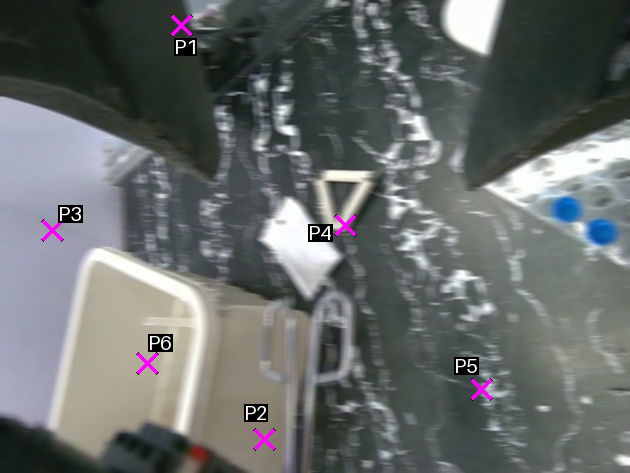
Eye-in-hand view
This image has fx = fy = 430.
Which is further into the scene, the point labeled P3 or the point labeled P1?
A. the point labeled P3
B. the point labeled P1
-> A
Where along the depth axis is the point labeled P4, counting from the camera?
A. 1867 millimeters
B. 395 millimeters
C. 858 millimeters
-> B
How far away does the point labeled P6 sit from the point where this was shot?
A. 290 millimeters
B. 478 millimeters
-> B
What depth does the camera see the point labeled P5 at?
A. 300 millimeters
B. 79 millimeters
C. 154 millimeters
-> A
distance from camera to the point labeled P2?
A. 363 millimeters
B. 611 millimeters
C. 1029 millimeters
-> A
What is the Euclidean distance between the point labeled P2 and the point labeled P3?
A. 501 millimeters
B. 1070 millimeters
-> A
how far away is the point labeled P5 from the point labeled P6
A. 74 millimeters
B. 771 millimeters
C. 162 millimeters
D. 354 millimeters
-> D
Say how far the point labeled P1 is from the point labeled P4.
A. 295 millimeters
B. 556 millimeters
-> A
